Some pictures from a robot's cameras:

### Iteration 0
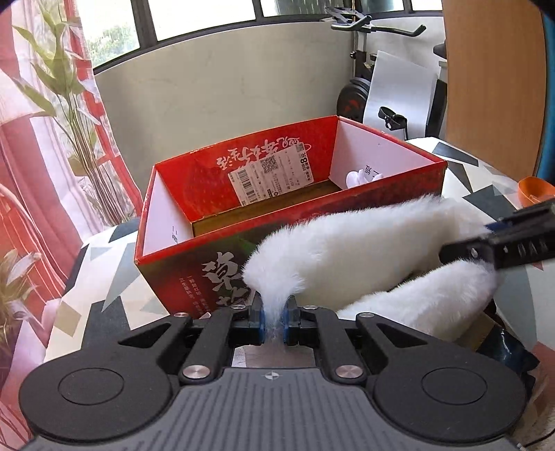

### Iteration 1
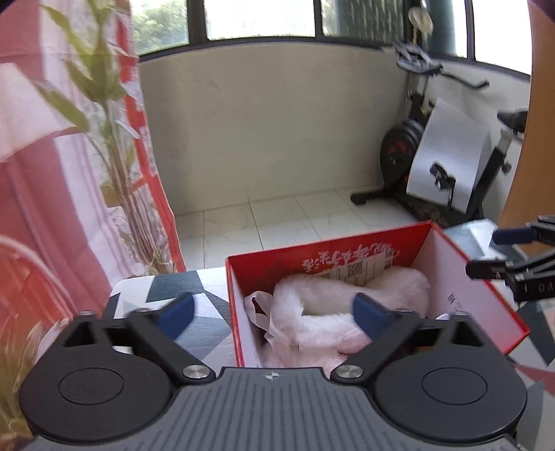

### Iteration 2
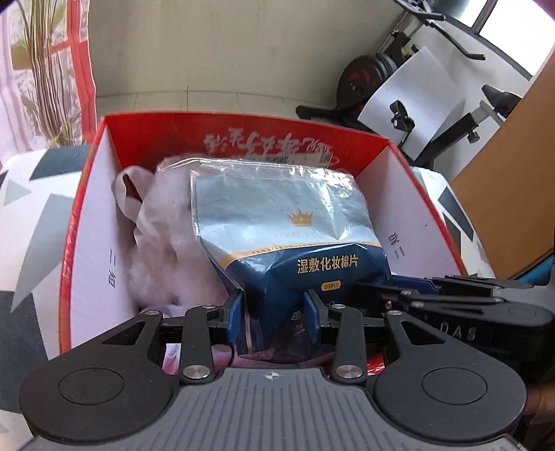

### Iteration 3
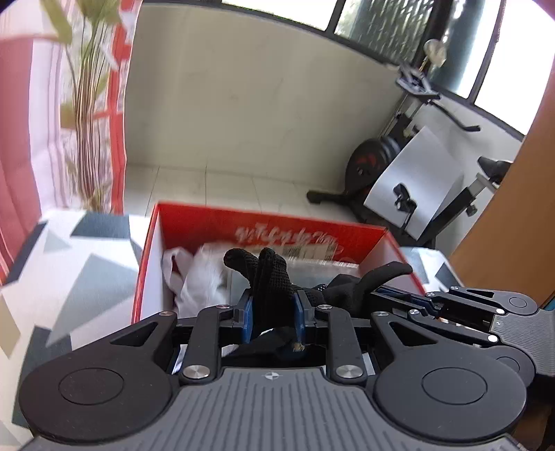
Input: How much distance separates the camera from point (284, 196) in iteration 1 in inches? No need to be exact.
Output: Approx. 69 in
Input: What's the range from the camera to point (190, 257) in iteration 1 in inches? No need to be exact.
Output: Approx. 52 in
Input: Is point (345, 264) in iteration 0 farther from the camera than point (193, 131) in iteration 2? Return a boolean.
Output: False
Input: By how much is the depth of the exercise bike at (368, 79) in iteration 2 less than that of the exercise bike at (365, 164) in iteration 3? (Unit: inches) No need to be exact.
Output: 12 in
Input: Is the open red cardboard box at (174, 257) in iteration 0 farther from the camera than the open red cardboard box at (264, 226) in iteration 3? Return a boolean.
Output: False
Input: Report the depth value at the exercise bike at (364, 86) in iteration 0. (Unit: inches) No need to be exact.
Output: Approx. 49 in
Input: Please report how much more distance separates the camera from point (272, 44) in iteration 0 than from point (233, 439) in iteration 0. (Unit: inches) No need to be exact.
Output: Approx. 51 in
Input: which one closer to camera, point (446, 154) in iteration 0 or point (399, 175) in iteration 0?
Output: Point (399, 175) in iteration 0
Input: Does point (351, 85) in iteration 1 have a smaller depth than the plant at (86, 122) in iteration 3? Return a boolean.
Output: False
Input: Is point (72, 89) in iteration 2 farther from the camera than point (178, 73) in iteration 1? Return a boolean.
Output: False
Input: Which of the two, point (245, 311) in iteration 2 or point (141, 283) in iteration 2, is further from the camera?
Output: Point (141, 283) in iteration 2
